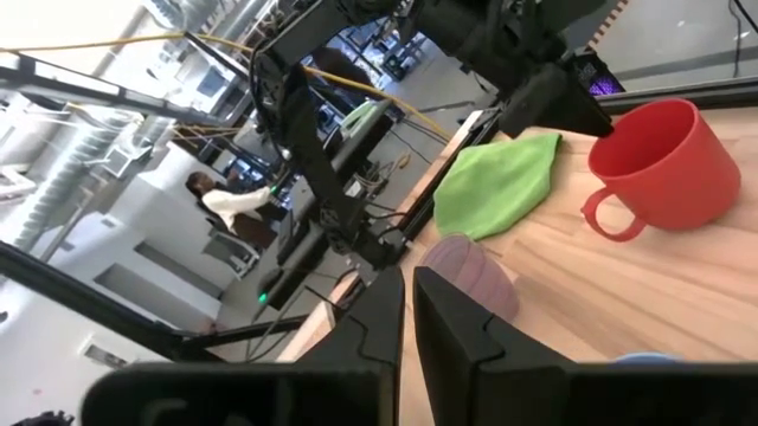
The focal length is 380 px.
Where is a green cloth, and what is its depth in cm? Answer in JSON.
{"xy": [493, 188], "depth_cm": 62.0}
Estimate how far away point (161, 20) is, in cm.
392.8
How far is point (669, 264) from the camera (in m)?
0.327
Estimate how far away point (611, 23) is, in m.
2.530
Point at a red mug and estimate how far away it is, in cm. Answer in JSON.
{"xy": [661, 163], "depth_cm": 28.9}
